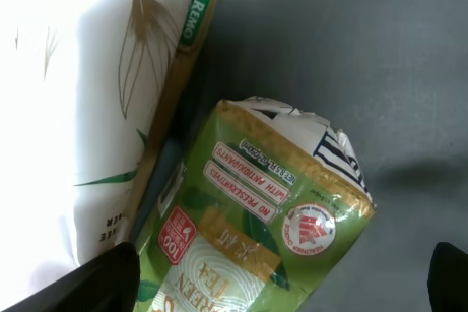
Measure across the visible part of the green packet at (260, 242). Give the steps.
True size ≈ 5.6 cm
Edges: (167, 185), (322, 281)
Size in pixels = √((322 - 167)² + (281 - 185)²) = 182 px
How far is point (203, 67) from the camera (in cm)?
13.0
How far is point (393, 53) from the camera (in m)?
0.118
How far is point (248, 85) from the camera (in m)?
0.128
